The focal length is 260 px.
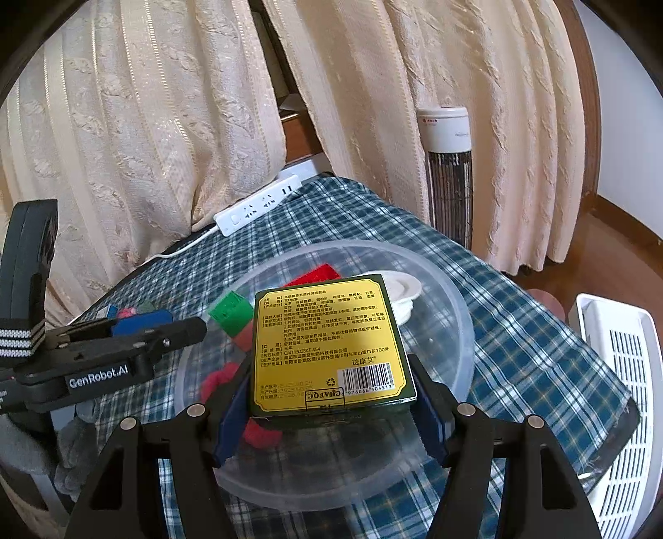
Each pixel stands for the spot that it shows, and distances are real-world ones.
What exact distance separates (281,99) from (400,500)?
0.720 meters

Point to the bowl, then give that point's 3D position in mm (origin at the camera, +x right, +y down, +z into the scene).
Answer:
(456,307), at (80, 10, 152)

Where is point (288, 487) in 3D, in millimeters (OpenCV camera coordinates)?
(-28, 122, 123)

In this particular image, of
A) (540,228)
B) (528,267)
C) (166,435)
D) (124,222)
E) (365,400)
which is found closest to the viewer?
(166,435)

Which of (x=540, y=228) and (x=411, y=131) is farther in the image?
(x=540, y=228)

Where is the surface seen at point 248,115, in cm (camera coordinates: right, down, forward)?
(-14.3, -29.5, 33.5)

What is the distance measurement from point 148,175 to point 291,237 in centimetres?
32.5

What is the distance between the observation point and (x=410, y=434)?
0.433 ft

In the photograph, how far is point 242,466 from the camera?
139mm

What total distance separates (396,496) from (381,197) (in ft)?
1.844

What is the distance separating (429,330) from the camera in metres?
0.182

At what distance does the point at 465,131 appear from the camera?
407 mm

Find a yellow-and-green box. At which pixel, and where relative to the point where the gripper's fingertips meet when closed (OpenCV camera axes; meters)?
(327, 340), offset (-0.003, -0.016, -0.025)

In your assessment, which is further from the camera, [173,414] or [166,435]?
[173,414]

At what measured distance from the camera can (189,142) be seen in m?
0.392

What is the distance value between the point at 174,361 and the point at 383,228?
0.956ft

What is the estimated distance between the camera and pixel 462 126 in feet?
1.310

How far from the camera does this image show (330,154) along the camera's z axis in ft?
1.653

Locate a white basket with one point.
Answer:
(630, 359)

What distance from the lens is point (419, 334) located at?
0.183m
